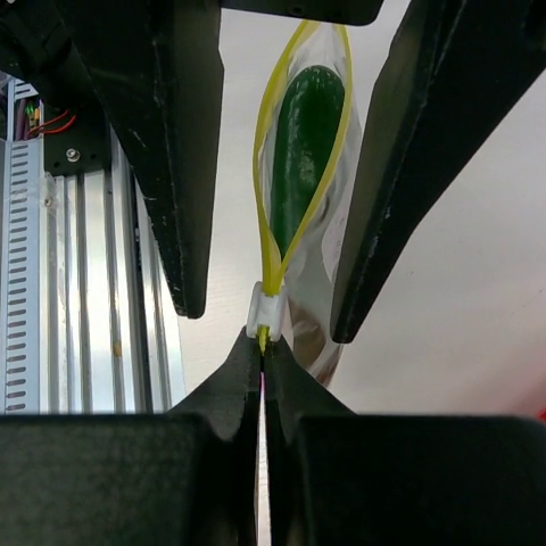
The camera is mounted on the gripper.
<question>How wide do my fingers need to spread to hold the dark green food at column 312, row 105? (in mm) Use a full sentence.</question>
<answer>The dark green food at column 312, row 105 is approximately 16 mm in width.</answer>
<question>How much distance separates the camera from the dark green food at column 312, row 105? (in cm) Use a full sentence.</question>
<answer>The distance from the camera to the dark green food at column 312, row 105 is 14.3 cm.</answer>
